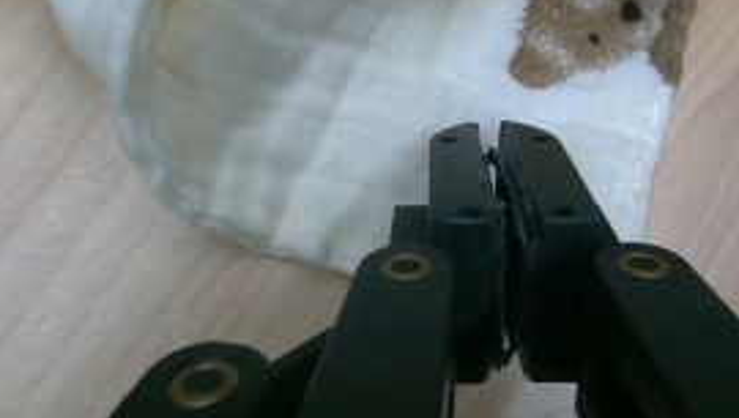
[INFO] estimated depth of the surface at (x=121, y=4): 9.6 cm.
[INFO] the surface at (x=184, y=258) observed depth: 10.9 cm.
[INFO] line length the surface at (x=600, y=94) to the surface at (x=370, y=356): 7.9 cm.
[INFO] the surface at (x=370, y=356) or the surface at (x=600, y=94) farther away: The surface at (x=600, y=94).
[INFO] closer to viewer the surface at (x=641, y=280) vs the surface at (x=614, y=69): The surface at (x=641, y=280).
[INFO] the surface at (x=617, y=83) distance to camera: 11.4 cm.
[INFO] distance the surface at (x=617, y=83) to the surface at (x=121, y=4): 9.0 cm.
